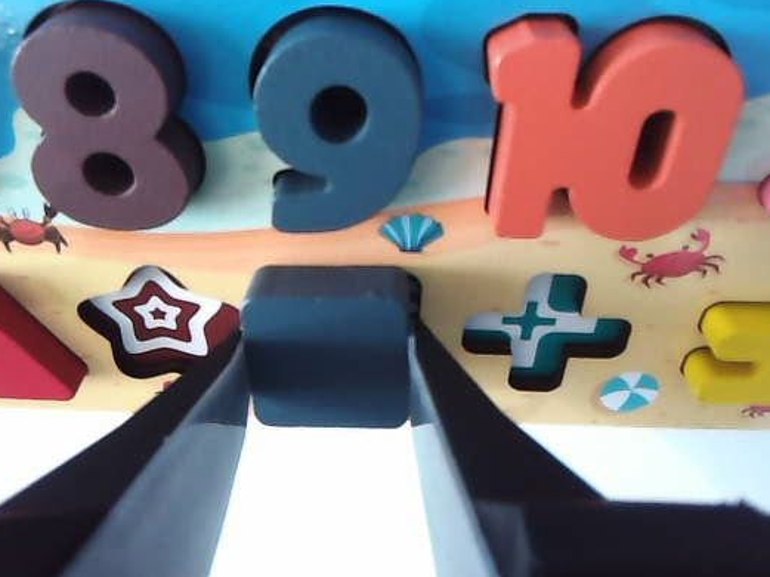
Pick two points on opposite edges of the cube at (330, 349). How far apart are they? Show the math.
Actual size ≈ 3.2 cm
Endpoints: (330, 267), (330, 426)
Size in pixels = 426 − 267 = 159 px
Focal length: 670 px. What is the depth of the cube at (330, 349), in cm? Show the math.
Distance from the camera = focal length × actual size / size in pixels = 670 × 3.2 / 159 = 13.5 cm
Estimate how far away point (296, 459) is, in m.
0.172
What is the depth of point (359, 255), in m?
0.133
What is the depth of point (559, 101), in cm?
10.6
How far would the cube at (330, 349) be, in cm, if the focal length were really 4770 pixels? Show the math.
Distance from the camera = focal length × actual size / size in pixels = 4770 × 3.2 / 159 = 96.0 cm
